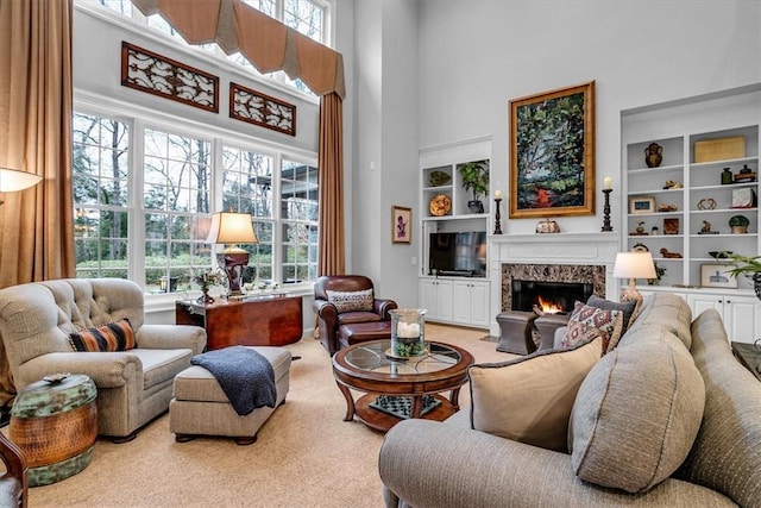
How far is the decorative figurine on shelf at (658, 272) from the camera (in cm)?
480.1
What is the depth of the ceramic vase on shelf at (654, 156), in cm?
480.9
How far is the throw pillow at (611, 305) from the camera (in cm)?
258.6
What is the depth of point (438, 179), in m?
6.410
